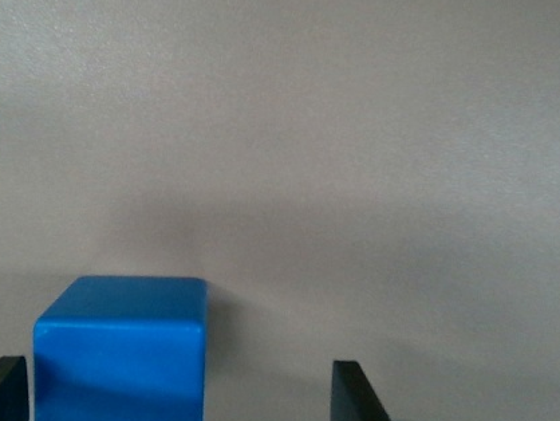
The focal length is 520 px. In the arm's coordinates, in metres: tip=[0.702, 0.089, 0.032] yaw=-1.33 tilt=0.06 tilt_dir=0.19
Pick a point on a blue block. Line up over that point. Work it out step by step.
Blue block: at (122, 339)
Going straight down, the gripper lands at: (184, 373)
Error right in the image ≈ -0.016 m
Error up in the image ≈ 0.017 m
Image right, in the arm's axes = (cos(yaw), sin(yaw)) = (cos(-1.33), sin(-1.33)) = (0.238, -0.971)
Image up, in the arm's axes = (-sin(yaw), cos(yaw)) = (0.971, 0.238)
Move = error right × image right + error up × image up = -0.016 × (0.238, -0.971) + 0.017 × (0.971, 0.238) = (0.013, 0.020) m
New position = tip + move = (0.702, 0.089) + (0.013, 0.020) = (0.715, 0.109) m
Distance to move = √(0.013² + 0.020²) = 0.024 m
Already lined up (within 0.02 m)? 0.024 ≥ 0.02, so no
